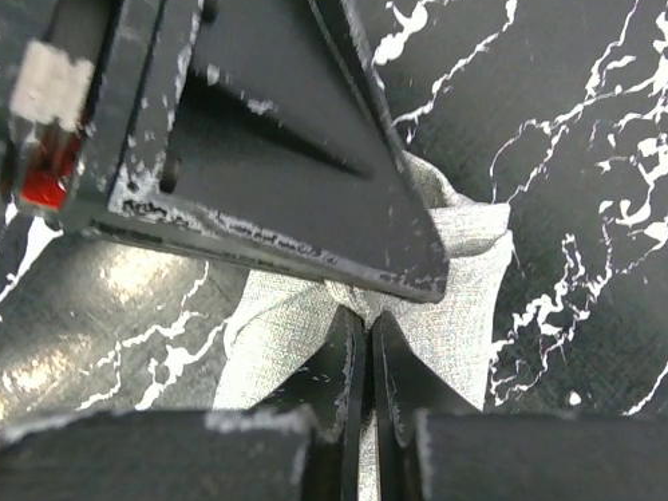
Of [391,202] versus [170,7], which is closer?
[170,7]

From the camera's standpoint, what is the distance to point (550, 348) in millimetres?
194

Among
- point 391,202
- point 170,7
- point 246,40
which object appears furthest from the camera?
point 391,202

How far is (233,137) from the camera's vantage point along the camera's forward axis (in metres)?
0.103

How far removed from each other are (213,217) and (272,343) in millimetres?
86

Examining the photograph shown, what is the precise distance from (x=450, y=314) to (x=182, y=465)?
0.132 metres

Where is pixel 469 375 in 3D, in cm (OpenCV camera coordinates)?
(4.3, 3.9, 16.2)

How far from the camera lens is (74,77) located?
7.0cm

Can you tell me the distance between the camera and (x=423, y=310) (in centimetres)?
15.4

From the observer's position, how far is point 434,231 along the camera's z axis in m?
0.132

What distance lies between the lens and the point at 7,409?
19.1 centimetres

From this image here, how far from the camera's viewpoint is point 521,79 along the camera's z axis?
200 mm

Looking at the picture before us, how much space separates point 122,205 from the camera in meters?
0.081

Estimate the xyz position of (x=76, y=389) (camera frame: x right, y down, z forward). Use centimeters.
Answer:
(-9.1, 4.9, 19.1)

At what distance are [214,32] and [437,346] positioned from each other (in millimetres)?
104

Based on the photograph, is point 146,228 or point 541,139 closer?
point 146,228

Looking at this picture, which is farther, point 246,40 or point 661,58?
point 661,58

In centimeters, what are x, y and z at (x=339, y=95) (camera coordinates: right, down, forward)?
(0.1, -3.4, 11.6)

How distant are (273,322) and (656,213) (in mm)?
154

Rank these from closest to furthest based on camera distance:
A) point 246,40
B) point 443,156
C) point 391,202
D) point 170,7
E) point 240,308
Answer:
point 170,7, point 246,40, point 391,202, point 240,308, point 443,156

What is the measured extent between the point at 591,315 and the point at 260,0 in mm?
163

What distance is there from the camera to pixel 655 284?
19.6cm

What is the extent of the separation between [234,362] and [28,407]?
7.8 centimetres
